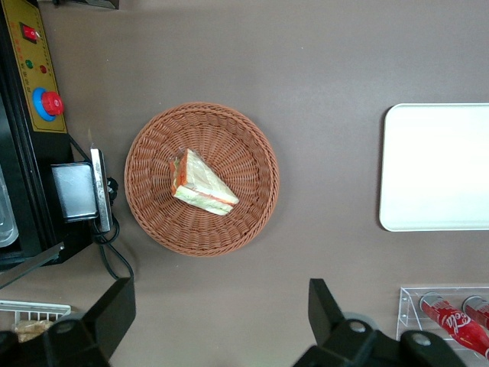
If the red button seen at (47,102) got shoved toward the sandwich, would it move to the right from the camera's view?

yes

If a finger tracing straight across the picture must touch the sandwich before the red button seen at (47,102), does it start from the left or right?

right

If a short strip of tape had to go all the way around its width, which is it less likely to reach around, the round reddish-brown wicker basket seen at (152,213) or the sandwich?

the round reddish-brown wicker basket

The round reddish-brown wicker basket seen at (152,213) is smaller than the sandwich in real life: true or false?

false

